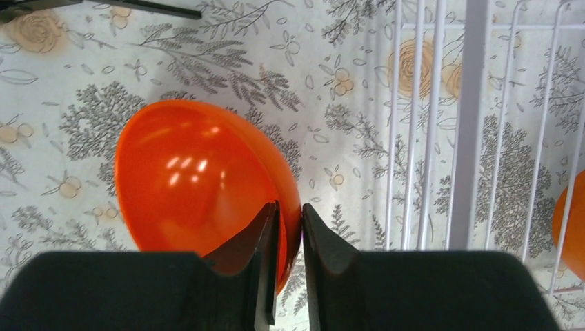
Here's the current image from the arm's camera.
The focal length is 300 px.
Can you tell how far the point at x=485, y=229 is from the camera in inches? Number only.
9.2
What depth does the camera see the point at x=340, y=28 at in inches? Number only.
7.6
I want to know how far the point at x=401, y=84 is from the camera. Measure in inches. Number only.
8.1
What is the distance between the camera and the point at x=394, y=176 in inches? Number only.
8.5
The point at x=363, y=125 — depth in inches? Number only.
8.2
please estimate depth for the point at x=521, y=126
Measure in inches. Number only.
8.7
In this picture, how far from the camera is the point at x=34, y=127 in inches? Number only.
7.3
